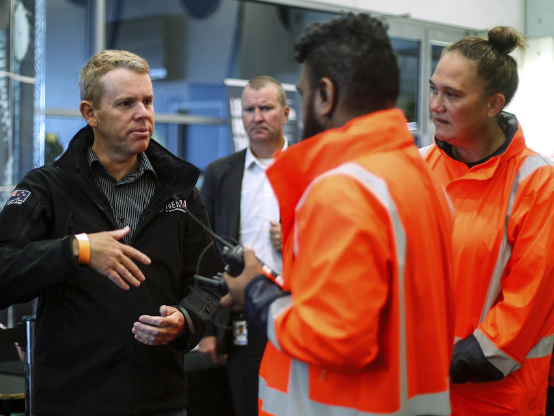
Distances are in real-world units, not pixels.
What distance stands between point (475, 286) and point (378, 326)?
28.1 inches

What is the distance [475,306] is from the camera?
1910 millimetres

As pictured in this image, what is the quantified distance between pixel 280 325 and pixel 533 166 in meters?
0.99

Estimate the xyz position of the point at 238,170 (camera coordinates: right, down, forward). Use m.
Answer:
(-0.19, -0.19, 3.42)

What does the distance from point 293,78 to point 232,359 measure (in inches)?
262

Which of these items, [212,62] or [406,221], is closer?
[406,221]

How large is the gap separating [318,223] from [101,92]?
106 centimetres

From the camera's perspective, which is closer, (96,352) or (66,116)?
(96,352)

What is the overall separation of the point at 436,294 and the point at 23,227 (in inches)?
43.6

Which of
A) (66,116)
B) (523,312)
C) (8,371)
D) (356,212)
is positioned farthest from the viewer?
(66,116)

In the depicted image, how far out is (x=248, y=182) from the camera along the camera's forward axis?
3.41 metres

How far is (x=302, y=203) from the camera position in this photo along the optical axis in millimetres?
1296

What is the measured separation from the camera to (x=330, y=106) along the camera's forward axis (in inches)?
54.0

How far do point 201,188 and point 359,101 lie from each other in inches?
87.2

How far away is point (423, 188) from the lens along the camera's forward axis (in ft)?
4.46

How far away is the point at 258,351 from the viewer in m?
3.17

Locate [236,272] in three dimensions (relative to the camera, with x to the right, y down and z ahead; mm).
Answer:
(-90, 141, 1511)

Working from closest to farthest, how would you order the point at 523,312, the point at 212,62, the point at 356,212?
the point at 356,212 < the point at 523,312 < the point at 212,62

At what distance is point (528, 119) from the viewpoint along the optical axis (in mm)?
7706

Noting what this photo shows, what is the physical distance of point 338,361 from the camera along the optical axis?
1242mm

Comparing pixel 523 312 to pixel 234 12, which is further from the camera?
pixel 234 12

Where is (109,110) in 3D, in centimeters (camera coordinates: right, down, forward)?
(-49, -29, 202)

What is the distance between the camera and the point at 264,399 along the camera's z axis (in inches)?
58.4
